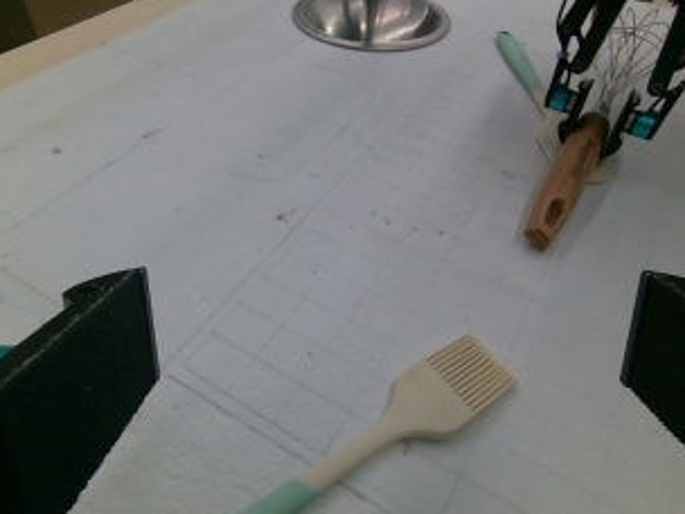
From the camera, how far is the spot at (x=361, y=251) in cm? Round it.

26 centimeters

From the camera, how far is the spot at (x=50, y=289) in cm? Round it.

23 centimeters

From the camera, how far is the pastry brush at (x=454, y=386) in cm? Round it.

20 centimeters

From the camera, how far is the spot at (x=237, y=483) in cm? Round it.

18 centimeters

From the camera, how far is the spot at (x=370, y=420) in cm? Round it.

20 centimeters

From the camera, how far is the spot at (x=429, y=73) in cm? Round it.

39 centimeters

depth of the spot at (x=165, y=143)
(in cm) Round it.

32 centimeters

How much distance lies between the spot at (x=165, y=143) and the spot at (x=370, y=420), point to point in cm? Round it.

22 centimeters

